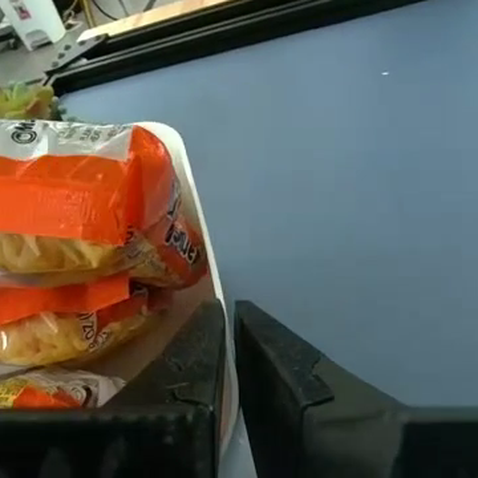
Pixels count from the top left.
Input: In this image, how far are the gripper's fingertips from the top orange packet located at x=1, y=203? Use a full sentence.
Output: The gap from the gripper tips to the top orange packet located at x=1, y=203 is around 2.4 in.
